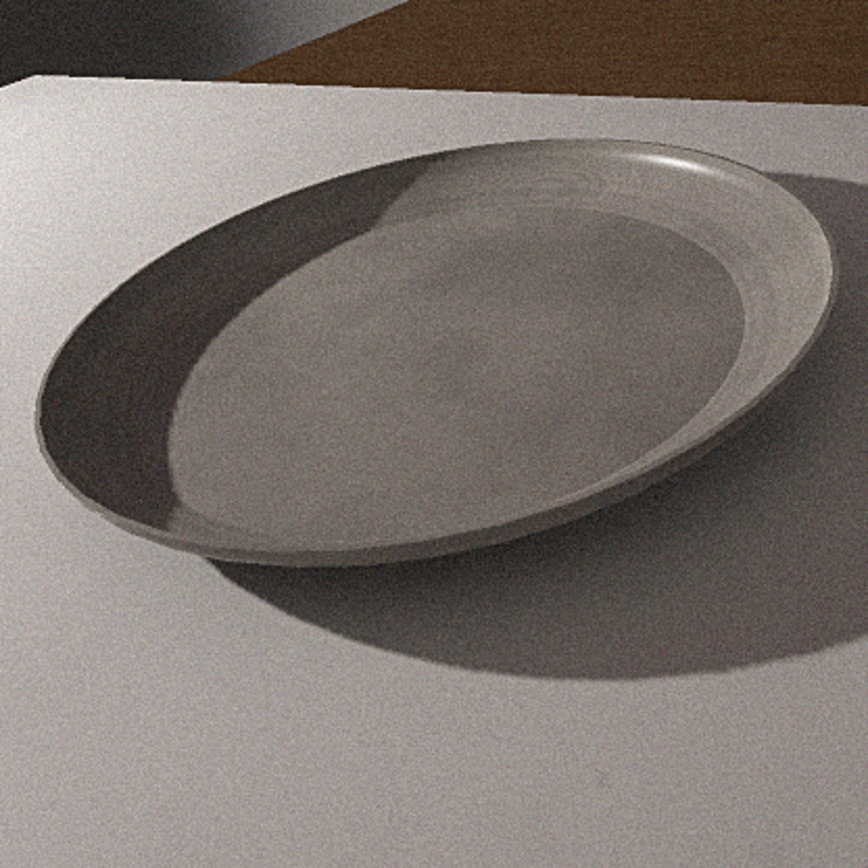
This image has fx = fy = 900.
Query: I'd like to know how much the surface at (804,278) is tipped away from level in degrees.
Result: 41
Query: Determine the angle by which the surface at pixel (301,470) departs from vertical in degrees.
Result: 90
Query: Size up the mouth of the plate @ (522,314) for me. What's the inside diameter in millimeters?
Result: 220
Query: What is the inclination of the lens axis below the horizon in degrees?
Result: 35
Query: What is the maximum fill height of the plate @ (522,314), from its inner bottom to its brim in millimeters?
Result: 18
